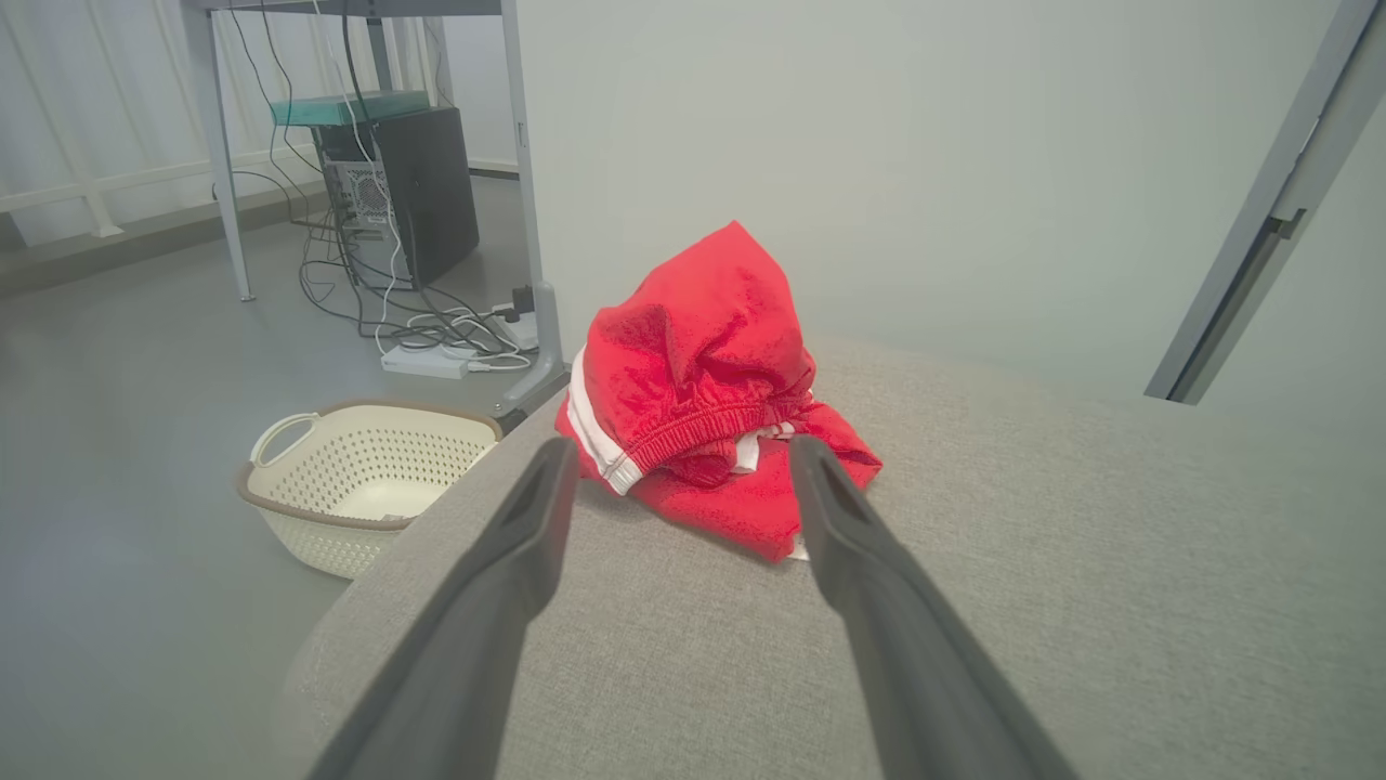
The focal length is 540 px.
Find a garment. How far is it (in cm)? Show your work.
Position in the image: (703, 402)
Edges: (635, 290), (786, 555)
Span in pixels = sqrt((786 - 635)^2 + (555 - 290)^2) = 305 px
Real span ≈ 17.1 cm
Distance from the camera = focal length * real span / span in pixels = 540 * 17.1 / 305 = 30.3 cm
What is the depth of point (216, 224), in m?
2.016
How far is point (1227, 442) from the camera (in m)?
0.381
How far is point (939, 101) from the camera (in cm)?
63.3
